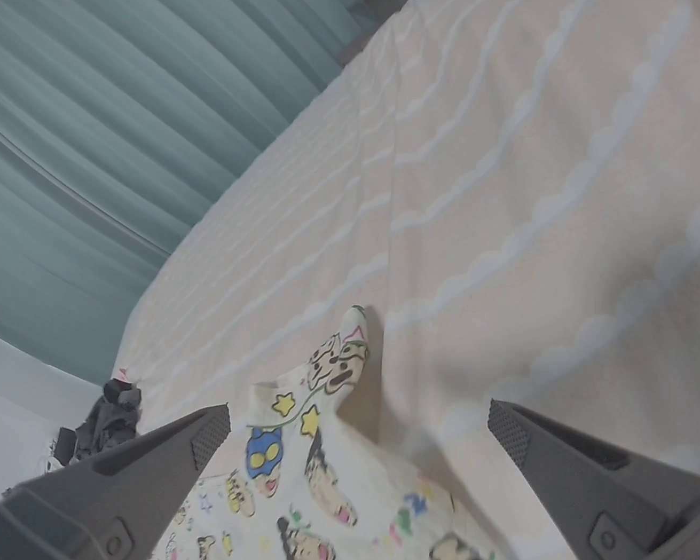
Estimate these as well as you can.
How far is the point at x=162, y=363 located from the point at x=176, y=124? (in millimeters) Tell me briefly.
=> Best guess: 1082 mm.
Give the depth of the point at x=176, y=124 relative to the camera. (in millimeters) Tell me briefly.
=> 1020 mm from the camera.
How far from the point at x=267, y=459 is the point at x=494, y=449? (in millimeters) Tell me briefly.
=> About 166 mm.
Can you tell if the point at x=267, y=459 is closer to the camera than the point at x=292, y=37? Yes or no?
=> Yes
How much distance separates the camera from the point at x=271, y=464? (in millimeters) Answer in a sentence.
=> It's 190 mm away.
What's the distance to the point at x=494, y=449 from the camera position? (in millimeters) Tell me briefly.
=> Approximately 121 mm.
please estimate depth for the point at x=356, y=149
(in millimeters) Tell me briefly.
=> About 392 mm.
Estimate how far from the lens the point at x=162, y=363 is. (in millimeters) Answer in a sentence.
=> The camera is 527 mm from the point at x=162, y=363.
